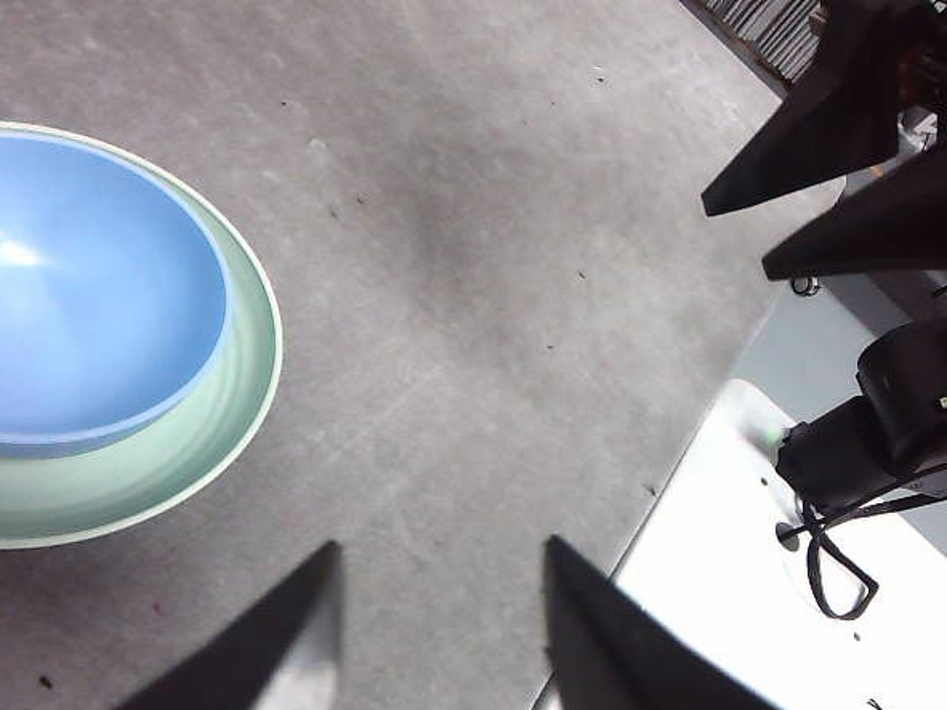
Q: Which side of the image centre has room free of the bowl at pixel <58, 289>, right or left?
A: right
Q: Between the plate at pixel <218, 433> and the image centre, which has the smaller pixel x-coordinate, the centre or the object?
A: the object
